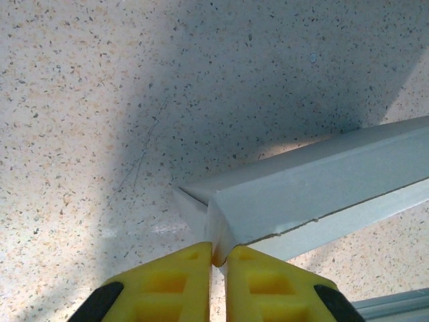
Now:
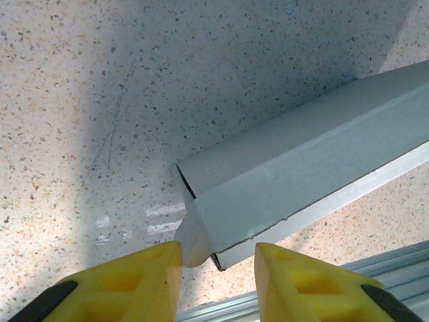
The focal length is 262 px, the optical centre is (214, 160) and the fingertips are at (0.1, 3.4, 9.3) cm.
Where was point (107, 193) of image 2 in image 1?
[129, 214]
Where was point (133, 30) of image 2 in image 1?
[170, 69]
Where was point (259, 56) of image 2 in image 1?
[282, 99]
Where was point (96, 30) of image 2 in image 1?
[137, 67]
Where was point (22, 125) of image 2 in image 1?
[62, 147]
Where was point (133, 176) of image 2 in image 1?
[155, 201]
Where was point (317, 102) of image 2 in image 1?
[334, 140]
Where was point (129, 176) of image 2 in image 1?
[152, 200]
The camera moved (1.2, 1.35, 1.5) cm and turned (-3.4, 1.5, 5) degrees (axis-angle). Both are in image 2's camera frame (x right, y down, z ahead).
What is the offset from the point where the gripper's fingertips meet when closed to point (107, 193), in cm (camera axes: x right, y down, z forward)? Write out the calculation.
Same point in image 1: (129, 214)
Lens distortion: small
Without the rotation = (129, 214) rotated by (3.4, -1.5, -5) degrees = (127, 206)
Parallax in x = 127 − 107 = 20 px
Pixels from centre = 127 − 214 = -87 px
Depth = (focal length × move right − pixels from centre × move ahead) / parallax = (262 × 1.2 − (-87) × 1.5) / 20 = (314.4 − (-130.5)) / 20 = 444.9 / 20 = 22.2 cm
Right of the camera = (x − centre x) × depth / focal length = (107 − 214) × 22.2 / 262 = -9.1 cm
Down from the camera = (y − centre y) × depth / focal length = (193 − 160) × 22.2 / 262 = 2.8 cm
From the fingertips = (right, down, depth) − fingertips = (-9.1, 2.8, 22.2) − (0.1, 3.4, 9.3) = (-9.2, -0.6, 12.9) cm
Between the fingers? no
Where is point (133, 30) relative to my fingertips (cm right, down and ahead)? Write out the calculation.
Same point in image 1: (170, 69)
Lens distortion: small
Without the rotation = (170, 69) rotated by (3.4, -1.5, -5) degrees = (153, 55)
Parallax in y = 55 − 30 = 25 px
Pixels from centre = 55 − 160 = -105 px
Depth = (focal length × move down − pixels from centre × move ahead) / parallax = (262 × 1.35 − (-105) × 1.5) / 25 = (353.7 − (-157.5)) / 25 = 511.2 / 25 = 20.4 cm
Right of the camera = (x − centre x) × depth / focal length = (133 − 214) × 20.4 / 262 = -6.3 cm
Down from the camera = (y − centre y) × depth / focal length = (30 − 160) × 20.4 / 262 = -10.1 cm
From the fingertips = (right, down, depth) − fingertips = (-6.3, -10.1, 20.4) − (0.1, 3.4, 9.3) = (-6.4, -13.5, 11.1) cm
Between the fingers? no
